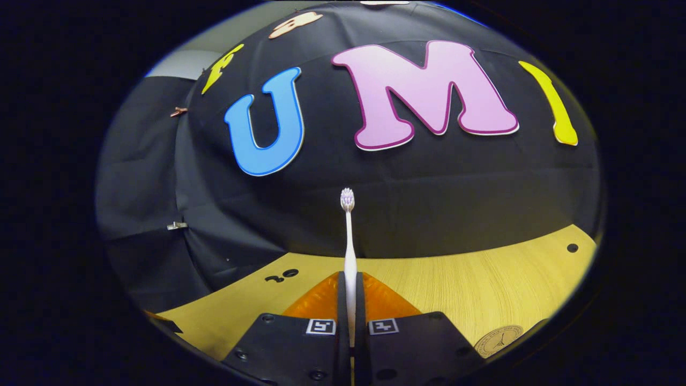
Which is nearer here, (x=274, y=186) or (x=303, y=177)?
(x=303, y=177)

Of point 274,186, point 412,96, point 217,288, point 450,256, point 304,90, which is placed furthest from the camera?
point 217,288

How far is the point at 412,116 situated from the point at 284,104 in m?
0.304

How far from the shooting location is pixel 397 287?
0.309 metres

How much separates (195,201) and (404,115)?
844 millimetres

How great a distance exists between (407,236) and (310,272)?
11.35 inches

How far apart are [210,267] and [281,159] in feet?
2.165

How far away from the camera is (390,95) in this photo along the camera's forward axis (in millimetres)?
280

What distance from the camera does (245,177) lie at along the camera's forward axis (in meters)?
0.493

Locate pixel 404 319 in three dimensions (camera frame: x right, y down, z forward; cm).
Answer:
(3.1, 6.9, 6.3)

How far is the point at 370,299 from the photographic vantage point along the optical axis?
9.5 cm

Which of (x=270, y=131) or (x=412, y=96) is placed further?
(x=270, y=131)

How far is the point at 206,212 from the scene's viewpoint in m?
0.570

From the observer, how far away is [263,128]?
39.9 cm

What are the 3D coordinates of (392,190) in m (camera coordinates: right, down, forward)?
(0.105, -0.020, 0.367)

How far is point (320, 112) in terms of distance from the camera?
34.5 cm

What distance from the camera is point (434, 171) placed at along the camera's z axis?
0.315 m

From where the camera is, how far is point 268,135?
0.402 m

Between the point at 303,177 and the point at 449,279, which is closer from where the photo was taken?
the point at 449,279

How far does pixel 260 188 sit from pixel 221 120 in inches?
13.12

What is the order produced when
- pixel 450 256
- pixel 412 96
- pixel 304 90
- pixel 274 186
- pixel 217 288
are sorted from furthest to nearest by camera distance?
pixel 217 288
pixel 274 186
pixel 450 256
pixel 304 90
pixel 412 96

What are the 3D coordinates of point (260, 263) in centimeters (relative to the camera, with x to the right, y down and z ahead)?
(-34.6, 30.5, 61.5)

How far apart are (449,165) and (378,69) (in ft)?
0.902
